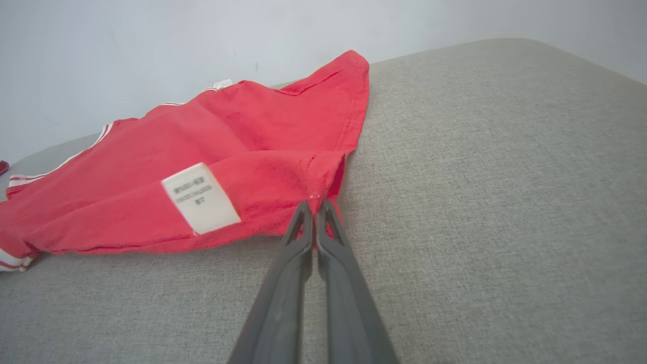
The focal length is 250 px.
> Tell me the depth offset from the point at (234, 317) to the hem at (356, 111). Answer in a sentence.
The extra depth of the hem at (356, 111) over the point at (234, 317) is 0.104 metres.
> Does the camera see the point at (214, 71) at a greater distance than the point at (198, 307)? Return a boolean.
true
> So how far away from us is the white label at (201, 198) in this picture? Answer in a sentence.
Relative to the camera, the white label at (201, 198) sits at a depth of 0.141 metres.
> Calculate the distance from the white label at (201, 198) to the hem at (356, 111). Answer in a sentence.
Going straight from the white label at (201, 198) to the hem at (356, 111) covers 0.166 metres.
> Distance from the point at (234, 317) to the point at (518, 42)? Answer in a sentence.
The direct distance between the point at (518, 42) and the point at (234, 317) works out to 0.468 metres.
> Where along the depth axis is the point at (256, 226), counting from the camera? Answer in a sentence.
The z-distance from the camera to the point at (256, 226) is 0.146 metres.
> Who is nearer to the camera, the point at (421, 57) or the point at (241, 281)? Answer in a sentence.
For the point at (421, 57) versus the point at (241, 281), closer to the camera is the point at (241, 281).
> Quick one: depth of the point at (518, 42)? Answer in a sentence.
The image puts the point at (518, 42) at a depth of 0.329 metres.
